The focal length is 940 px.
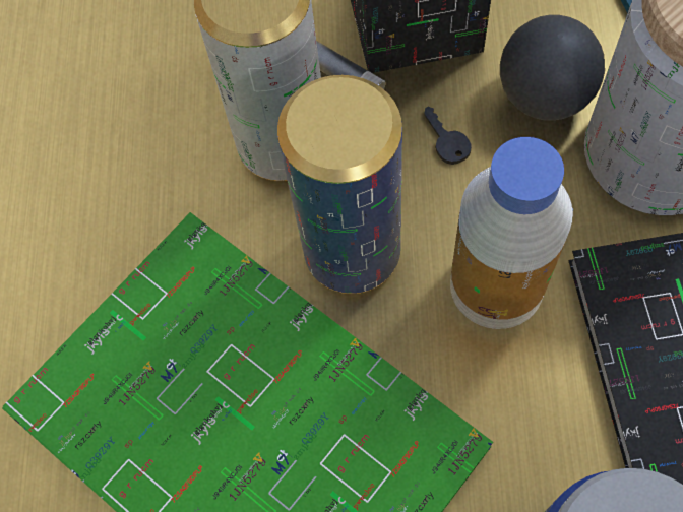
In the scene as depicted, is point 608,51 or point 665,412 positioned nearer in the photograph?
point 665,412

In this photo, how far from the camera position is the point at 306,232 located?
0.453 metres

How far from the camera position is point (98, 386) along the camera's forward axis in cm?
48.4

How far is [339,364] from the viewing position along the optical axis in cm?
48.1

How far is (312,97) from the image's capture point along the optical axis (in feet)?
1.317

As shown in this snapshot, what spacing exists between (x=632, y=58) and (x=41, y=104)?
0.343m

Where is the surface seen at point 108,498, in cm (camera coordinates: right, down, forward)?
(-11.3, 11.8, 46.0)

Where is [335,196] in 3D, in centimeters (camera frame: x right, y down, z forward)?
(-0.2, -2.5, 40.0)

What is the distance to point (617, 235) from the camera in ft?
1.685

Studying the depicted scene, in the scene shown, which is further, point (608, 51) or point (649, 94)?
point (608, 51)

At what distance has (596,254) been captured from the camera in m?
0.495

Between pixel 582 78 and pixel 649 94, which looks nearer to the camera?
pixel 649 94

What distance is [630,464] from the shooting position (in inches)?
18.04

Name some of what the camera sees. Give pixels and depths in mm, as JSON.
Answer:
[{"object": "bottle", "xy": [510, 234], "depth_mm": 404}, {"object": "can", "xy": [258, 69], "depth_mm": 435}, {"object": "ball", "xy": [552, 67], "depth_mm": 497}]

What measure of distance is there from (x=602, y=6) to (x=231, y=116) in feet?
0.814

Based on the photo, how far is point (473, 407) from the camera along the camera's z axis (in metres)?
0.479

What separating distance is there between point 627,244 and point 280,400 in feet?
0.658

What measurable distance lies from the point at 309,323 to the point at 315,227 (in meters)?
0.073
